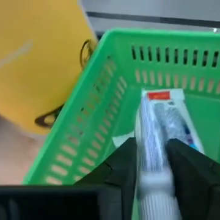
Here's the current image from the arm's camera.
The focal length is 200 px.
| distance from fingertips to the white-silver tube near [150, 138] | 0.4 inches. |
